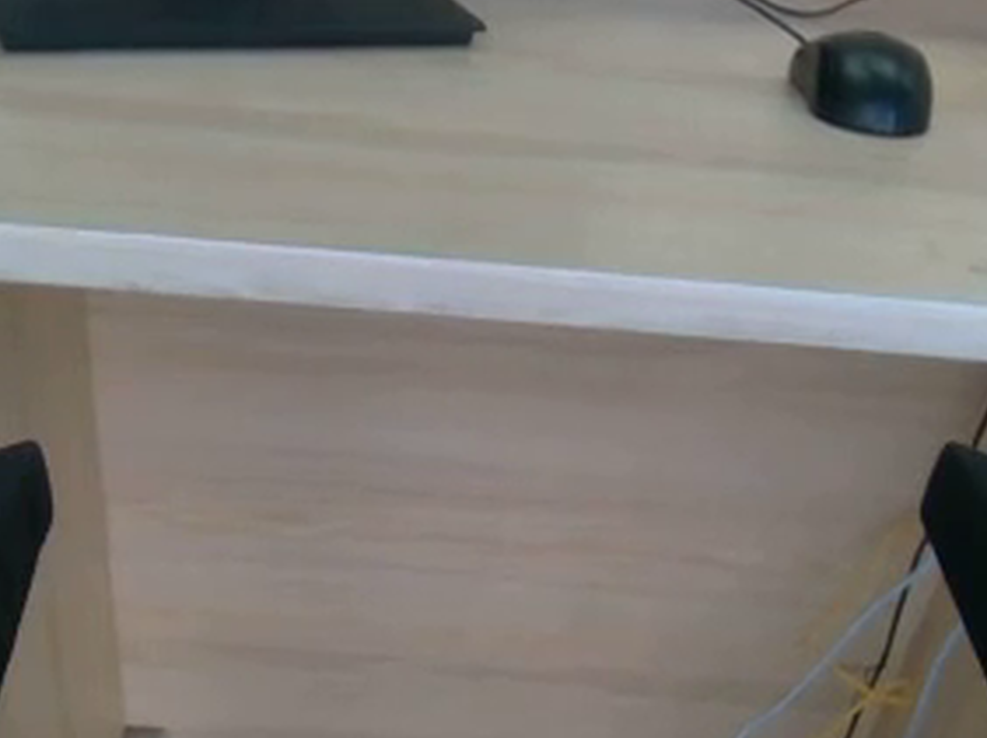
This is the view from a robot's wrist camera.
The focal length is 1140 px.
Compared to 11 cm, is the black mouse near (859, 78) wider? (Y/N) N
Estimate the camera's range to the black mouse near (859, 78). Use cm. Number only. 47.3
